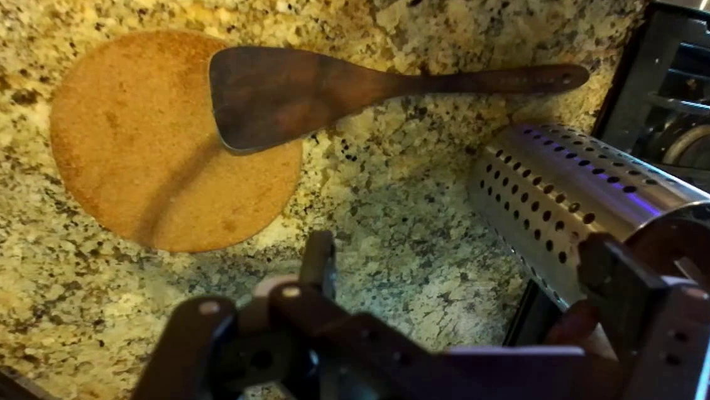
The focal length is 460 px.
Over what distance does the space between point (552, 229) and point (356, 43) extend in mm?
201

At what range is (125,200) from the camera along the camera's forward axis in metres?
0.37

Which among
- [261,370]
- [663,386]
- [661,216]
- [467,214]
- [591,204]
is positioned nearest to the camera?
[663,386]

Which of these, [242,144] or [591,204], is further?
[242,144]

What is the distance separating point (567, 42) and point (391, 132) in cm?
17.1

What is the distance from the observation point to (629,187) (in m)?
0.28

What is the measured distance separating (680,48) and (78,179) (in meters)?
0.51

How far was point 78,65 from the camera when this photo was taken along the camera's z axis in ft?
1.07

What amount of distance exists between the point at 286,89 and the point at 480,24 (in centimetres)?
16.6

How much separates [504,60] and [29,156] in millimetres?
378

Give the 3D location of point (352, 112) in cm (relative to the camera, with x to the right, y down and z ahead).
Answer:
(-0.1, -7.1, 37.5)

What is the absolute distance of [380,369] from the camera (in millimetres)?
82

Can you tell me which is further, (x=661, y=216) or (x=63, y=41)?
(x=63, y=41)

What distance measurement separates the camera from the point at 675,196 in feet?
0.86

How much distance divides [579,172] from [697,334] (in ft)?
0.81

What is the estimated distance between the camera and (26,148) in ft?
1.14

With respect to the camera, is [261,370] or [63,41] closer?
[261,370]

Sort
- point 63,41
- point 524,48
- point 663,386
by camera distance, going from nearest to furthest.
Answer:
point 663,386 < point 63,41 < point 524,48

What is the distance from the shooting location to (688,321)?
0.09 meters

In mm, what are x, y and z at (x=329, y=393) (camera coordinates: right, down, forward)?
(-5, 41, 97)

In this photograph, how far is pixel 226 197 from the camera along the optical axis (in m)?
0.38

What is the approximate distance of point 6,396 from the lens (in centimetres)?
40.6

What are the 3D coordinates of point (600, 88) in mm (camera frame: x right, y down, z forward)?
(227, -103, 420)
